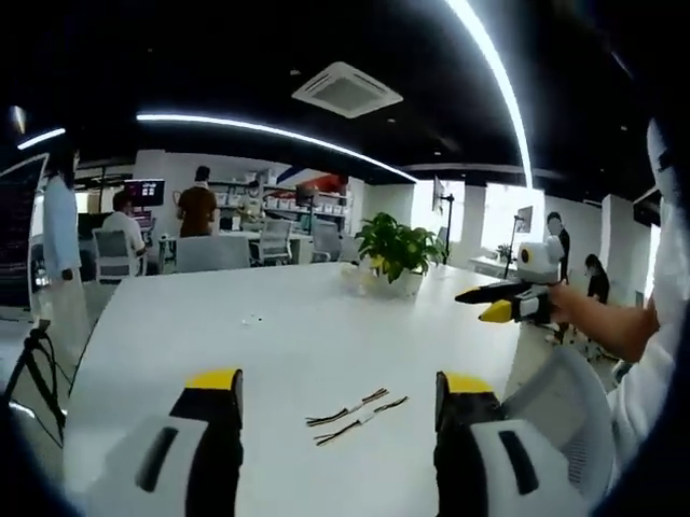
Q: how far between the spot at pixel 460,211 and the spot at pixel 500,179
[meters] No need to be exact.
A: 1.5
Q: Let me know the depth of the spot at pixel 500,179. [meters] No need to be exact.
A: 4.4
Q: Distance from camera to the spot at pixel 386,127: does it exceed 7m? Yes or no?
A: no
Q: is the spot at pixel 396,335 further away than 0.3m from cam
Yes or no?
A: yes
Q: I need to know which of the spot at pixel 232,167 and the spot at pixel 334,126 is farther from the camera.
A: spot at pixel 232,167
